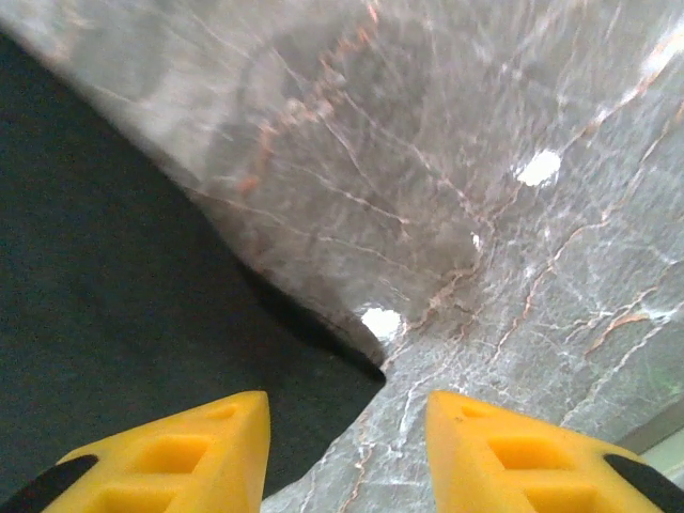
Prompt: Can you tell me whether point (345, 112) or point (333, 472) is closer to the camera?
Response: point (345, 112)

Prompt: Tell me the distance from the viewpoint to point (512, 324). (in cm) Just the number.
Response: 10.7

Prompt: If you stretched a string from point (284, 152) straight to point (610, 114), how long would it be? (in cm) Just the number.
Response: 7.0

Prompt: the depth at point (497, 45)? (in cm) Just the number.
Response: 8.4

